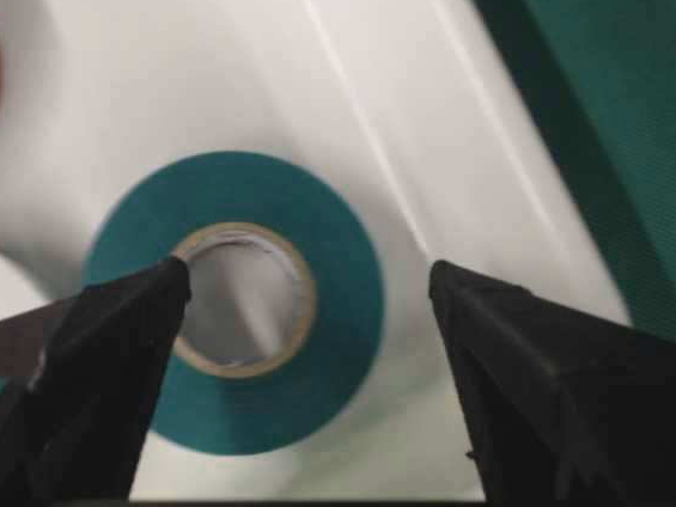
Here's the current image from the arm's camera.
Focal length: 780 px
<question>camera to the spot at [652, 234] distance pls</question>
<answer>about 22.0 cm</answer>
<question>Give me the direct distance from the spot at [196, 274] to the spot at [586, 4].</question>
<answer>about 13.7 cm</answer>
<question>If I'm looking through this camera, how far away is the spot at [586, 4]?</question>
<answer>about 22.7 cm</answer>
